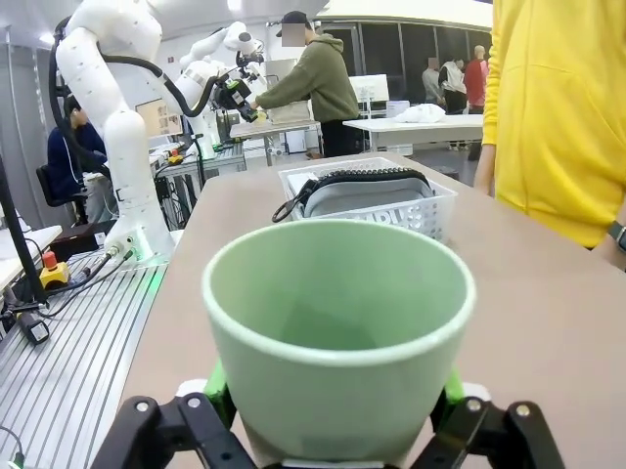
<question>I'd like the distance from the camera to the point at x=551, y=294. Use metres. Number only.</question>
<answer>0.330</answer>
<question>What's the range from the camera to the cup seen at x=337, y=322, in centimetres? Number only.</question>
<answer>14.3</answer>
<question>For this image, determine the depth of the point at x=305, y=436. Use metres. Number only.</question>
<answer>0.084</answer>
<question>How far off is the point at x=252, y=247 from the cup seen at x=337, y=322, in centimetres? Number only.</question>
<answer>4.9</answer>
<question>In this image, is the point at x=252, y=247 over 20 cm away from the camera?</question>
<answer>No</answer>
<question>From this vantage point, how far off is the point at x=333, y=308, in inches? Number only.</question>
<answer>5.6</answer>
